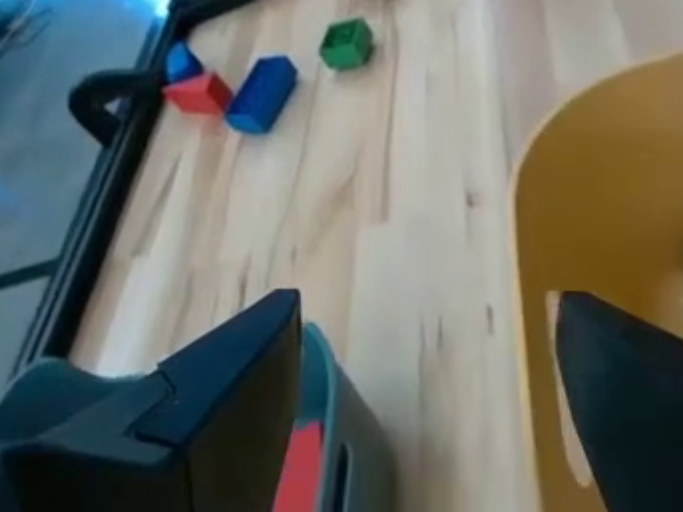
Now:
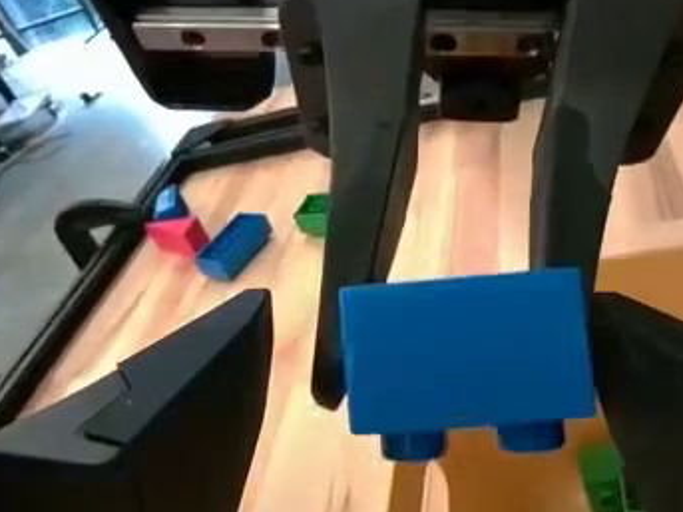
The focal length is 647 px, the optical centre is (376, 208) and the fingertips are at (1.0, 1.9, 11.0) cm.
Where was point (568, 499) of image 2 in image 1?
[676, 298]
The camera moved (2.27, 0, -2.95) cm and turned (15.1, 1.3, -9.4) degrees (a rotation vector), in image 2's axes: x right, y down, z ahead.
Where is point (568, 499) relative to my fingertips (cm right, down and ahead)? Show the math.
Same point in image 1: (676, 298)
Lens distortion: small
Without the rotation = (676, 298) rotated by (-15.1, -1.3, 9.4) degrees = (649, 533)
Disparity in x = 649 - 568 = 81 px
Pixels from centre = 649 - 376 = 273 px
Depth = (focal length · move right - pixels from centre · move ahead) / disparity = (647 · 2.27 - 273 · (-2.95)) / 81 = (1468.69 - (-805.35)) / 81 = 2274.04 / 81 = 28.1 cm
Right of the camera = (x - centre x) · depth / focal length = (568 - 376) · 28.1 / 647 = 8.3 cm
Down from the camera = (y - centre y) · depth / focal length = (499 - 208) · 28.1 / 647 = 12.6 cm
From the fingertips = (right, down, depth) - fingertips = (8.3, 12.6, 28.1) - (1.0, 1.9, 11.0) = (7.3, 10.7, 17.1) cm
Is that point where the fingertips would close? no
